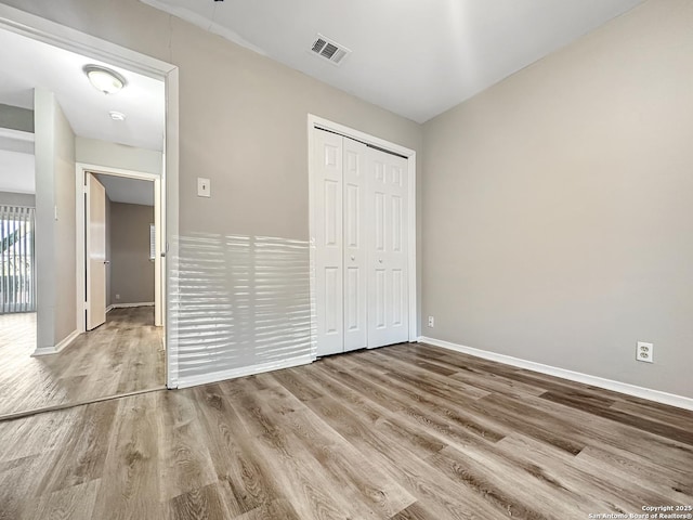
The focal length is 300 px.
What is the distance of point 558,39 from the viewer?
86.5 inches

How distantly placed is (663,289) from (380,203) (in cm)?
221

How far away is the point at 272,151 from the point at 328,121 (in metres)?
0.66

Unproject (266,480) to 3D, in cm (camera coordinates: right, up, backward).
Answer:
(-30, -82, -111)

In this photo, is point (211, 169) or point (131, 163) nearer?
point (211, 169)

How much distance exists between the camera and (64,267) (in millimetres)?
3162

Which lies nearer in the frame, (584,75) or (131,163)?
(584,75)

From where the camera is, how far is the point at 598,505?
993mm

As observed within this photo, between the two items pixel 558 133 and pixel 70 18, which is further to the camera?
pixel 558 133

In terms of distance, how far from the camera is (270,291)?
7.72 ft

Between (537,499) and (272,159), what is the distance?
2.49 m

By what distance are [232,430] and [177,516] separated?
20.7 inches

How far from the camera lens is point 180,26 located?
2.02 m

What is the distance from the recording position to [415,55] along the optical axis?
2396mm

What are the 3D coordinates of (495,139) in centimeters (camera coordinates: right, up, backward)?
(136, 110, -271)

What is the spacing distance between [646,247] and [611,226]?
0.23m

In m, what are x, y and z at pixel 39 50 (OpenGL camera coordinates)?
(-2.35, 1.60, -2.26)

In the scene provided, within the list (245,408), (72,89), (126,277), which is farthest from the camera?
(126,277)

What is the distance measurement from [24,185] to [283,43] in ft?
22.5

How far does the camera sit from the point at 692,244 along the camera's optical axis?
1.73 metres

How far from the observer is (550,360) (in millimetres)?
2320

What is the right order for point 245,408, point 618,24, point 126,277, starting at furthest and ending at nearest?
point 126,277 → point 618,24 → point 245,408

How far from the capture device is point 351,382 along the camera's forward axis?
2115mm
